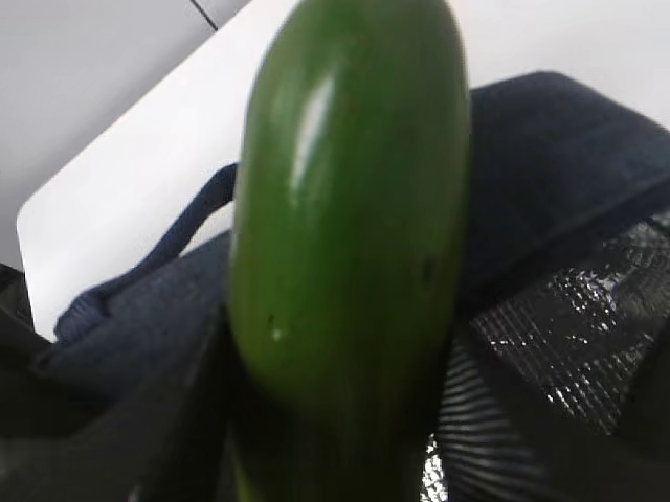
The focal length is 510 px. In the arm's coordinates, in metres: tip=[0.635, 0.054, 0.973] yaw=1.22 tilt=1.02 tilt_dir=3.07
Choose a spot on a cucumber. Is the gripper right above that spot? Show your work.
Cucumber: pixel (352, 187)
Spot straight below the gripper: (332, 339)
Gap right in the image ~ 0.023 m
Gap up in the image ~ 0.009 m
Image right, in the arm's axes = (cos(yaw), sin(yaw)) = (cos(1.22), sin(1.22)) = (0.344, 0.939)
Image up, in the arm's axes = (-sin(yaw), cos(yaw)) = (-0.939, 0.344)
Move = gap right * image right + gap up * image up = 0.023 * (0.344, 0.939) + 0.009 * (-0.939, 0.344) = (-0.001, 0.025) m
Target = tip + move = (0.635, 0.054) + (-0.001, 0.025) = (0.634, 0.079) m
Distance to move = sqrt((-0.001)**2 + 0.025**2) = 0.025 m
Lined up (within 0.02 m)? 0.025 >= 0.02, so no
